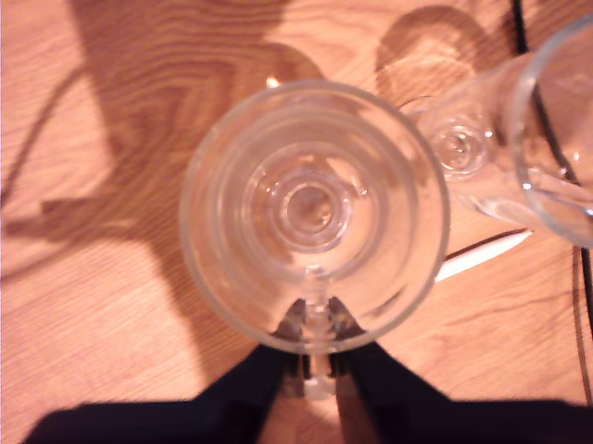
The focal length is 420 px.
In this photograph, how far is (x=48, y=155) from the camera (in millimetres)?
190

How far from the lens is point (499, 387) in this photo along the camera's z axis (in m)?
0.243

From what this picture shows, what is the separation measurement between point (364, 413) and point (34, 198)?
18.0 centimetres

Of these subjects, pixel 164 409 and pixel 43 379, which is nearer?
pixel 164 409

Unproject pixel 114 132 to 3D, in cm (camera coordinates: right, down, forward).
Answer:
(-8.8, -4.5, 19.3)

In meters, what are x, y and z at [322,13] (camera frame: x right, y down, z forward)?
(0.008, -0.104, 0.201)

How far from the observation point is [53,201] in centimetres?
19.2

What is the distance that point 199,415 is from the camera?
5.6cm

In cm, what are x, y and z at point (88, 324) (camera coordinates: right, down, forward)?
(-10.4, 4.5, 20.1)

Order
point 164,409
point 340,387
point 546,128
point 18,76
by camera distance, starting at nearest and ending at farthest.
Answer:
point 164,409 < point 340,387 < point 18,76 < point 546,128

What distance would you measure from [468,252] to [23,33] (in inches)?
9.31

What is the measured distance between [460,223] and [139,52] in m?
0.179

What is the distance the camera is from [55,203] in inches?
7.59

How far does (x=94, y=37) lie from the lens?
0.187 m

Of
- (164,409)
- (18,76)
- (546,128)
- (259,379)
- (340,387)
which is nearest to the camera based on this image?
(164,409)

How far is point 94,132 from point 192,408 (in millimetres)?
171

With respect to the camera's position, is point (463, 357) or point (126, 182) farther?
point (463, 357)

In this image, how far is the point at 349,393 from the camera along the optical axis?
9.6 centimetres

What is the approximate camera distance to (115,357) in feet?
0.674

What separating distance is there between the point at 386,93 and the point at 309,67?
4.1 centimetres

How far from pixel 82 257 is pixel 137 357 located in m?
0.055

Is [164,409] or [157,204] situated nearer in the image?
[164,409]

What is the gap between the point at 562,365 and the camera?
249 millimetres
